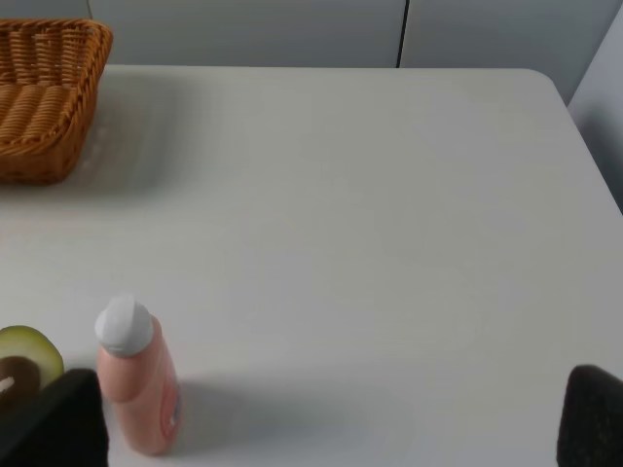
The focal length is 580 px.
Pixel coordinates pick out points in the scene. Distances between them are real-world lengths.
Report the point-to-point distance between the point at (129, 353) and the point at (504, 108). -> About 467 millimeters, straight-line.
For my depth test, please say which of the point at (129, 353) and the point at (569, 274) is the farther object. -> The point at (569, 274) sits farther back.
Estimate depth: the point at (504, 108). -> I'd estimate 611 millimeters.
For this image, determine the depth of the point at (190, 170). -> Around 536 millimeters.
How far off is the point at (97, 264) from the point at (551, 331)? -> 348 millimeters
